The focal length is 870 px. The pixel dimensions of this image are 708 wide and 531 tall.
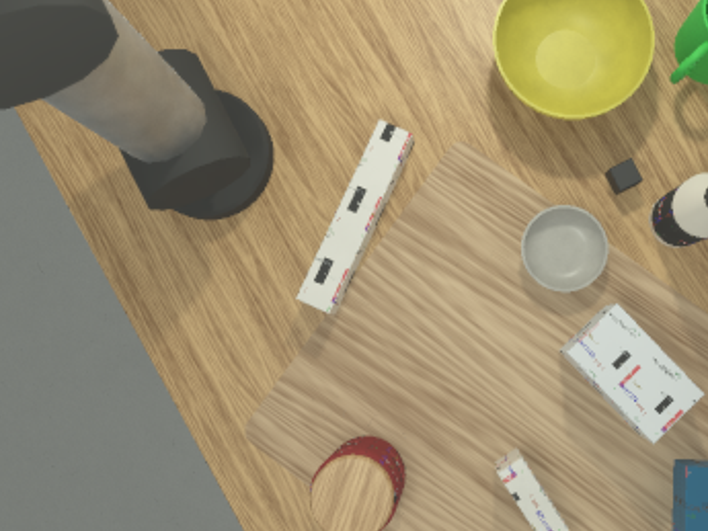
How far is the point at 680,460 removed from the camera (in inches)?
33.98

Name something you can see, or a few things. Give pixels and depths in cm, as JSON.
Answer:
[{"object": "bowl", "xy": [565, 249], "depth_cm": 89.9}]

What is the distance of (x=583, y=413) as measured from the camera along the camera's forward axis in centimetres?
88.8

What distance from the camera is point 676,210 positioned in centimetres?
77.9

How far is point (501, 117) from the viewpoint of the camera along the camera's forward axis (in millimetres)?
922

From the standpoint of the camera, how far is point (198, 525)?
6.121 ft

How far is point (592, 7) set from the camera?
899mm

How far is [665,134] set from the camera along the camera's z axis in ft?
2.949

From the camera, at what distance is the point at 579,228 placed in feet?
2.943
